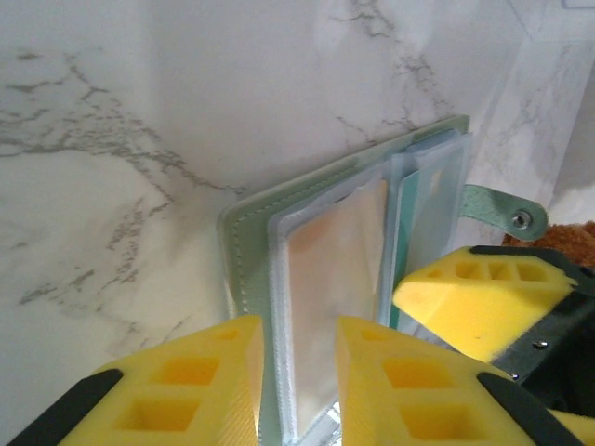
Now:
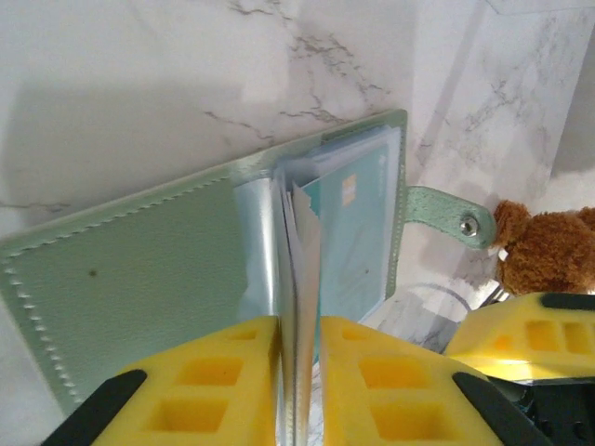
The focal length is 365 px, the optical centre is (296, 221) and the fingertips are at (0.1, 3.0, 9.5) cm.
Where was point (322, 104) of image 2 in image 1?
[408, 115]
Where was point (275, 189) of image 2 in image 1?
[389, 177]
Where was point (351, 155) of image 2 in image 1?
[441, 152]
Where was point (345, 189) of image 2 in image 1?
[433, 181]
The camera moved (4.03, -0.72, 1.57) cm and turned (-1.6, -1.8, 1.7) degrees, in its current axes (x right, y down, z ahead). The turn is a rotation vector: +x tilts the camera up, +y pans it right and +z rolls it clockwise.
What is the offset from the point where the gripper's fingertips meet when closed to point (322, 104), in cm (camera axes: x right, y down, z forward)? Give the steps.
Match in image 1: (408, 115)
Lens distortion: small
With the camera's turn undone = (408, 115) rotated by (1.6, 1.8, -1.7) degrees = (418, 99)
Disparity in x = 418 - 322 = 96 px
Pixels from centre = 418 - 296 = 122 px
Depth = (focal length · move right - pixels from centre · move ahead) / disparity = (365 · 4.03 - 122 · 1.57) / 96 = (1470.95 - 191.54) / 96 = 1279.41 / 96 = 13.3 cm
Right of the camera = (x - centre x) · depth / focal length = (322 - 296) · 13.3 / 365 = 0.9 cm
Down from the camera = (y - centre y) · depth / focal length = (104 - 221) · 13.3 / 365 = -4.3 cm
From the fingertips = (right, down, depth) - fingertips = (0.9, -4.3, 13.3) - (0.1, 3.0, 9.5) = (0.8, -7.3, 3.8) cm
Would the fingertips close on that exact spot? no
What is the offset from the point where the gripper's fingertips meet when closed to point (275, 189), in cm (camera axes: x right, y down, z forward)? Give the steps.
Match in image 1: (389, 177)
Lens distortion: small
With the camera's turn undone = (389, 177) rotated by (1.6, 1.8, -1.7) degrees = (400, 163)
Disparity in x = 400 - 275 = 125 px
Pixels from centre = 400 - 296 = 104 px
Depth = (focal length · move right - pixels from centre · move ahead) / disparity = (365 · 4.03 - 104 · 1.57) / 125 = (1470.95 - 163.28) / 125 = 1307.67 / 125 = 10.5 cm
Right of the camera = (x - centre x) · depth / focal length = (275 - 296) · 10.5 / 365 = -0.6 cm
Down from the camera = (y - centre y) · depth / focal length = (189 - 221) · 10.5 / 365 = -0.9 cm
From the fingertips = (right, down, depth) - fingertips = (-0.6, -0.9, 10.5) - (0.1, 3.0, 9.5) = (-0.7, -3.9, 1.0) cm
Would the fingertips close on that exact spot? no
